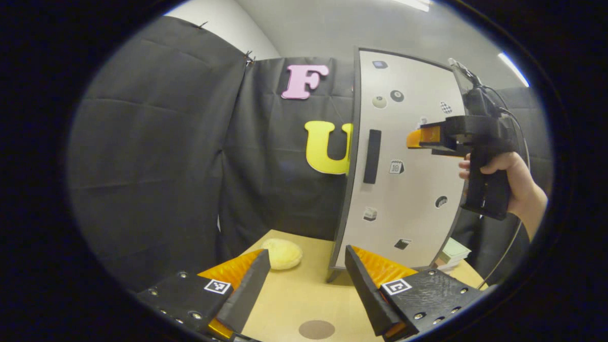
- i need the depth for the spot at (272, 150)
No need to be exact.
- 0.90 m
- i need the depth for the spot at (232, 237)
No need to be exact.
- 0.95 m
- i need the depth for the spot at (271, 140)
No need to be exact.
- 0.91 m
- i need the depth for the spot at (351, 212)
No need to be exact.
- 0.41 m
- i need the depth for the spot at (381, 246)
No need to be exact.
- 0.39 m
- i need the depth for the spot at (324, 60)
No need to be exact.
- 0.96 m
